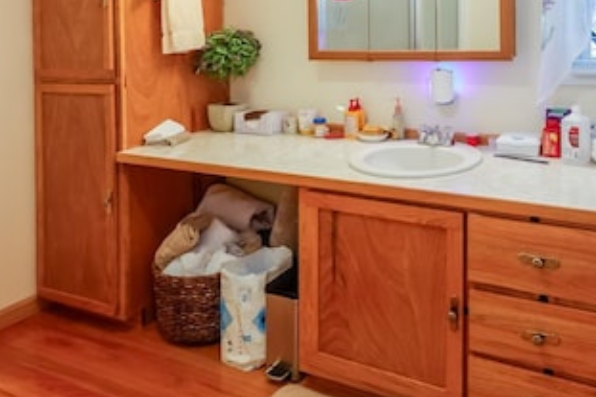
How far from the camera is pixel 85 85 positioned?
2.52m

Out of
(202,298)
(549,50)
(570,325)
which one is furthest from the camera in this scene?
(202,298)

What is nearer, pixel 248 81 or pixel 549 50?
pixel 549 50

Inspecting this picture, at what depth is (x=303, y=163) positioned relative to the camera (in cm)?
210

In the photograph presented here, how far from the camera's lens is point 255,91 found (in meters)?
2.84

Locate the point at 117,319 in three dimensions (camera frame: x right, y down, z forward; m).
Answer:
(-0.74, 0.49, 2.62)

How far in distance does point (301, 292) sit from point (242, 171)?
1.50 feet

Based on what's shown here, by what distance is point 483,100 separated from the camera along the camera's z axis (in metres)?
2.25

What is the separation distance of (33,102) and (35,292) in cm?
86

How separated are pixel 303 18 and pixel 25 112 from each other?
128 cm

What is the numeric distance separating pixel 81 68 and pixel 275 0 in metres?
0.87

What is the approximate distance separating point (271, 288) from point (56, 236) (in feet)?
3.45

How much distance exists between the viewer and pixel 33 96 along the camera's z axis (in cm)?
274

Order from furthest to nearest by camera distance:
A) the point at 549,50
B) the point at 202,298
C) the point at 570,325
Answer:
1. the point at 202,298
2. the point at 549,50
3. the point at 570,325

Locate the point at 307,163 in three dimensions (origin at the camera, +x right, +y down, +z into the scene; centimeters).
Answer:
(4, -12, 210)

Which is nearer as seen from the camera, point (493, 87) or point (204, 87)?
point (493, 87)

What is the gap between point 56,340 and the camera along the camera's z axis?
8.71 ft

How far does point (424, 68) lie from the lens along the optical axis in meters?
2.36

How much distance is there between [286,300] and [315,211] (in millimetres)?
427

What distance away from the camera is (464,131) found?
91.2 inches

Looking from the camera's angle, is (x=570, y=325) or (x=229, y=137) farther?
(x=229, y=137)

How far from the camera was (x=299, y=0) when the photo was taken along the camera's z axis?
103 inches

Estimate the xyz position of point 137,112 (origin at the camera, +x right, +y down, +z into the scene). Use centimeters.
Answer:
(-65, -36, 251)
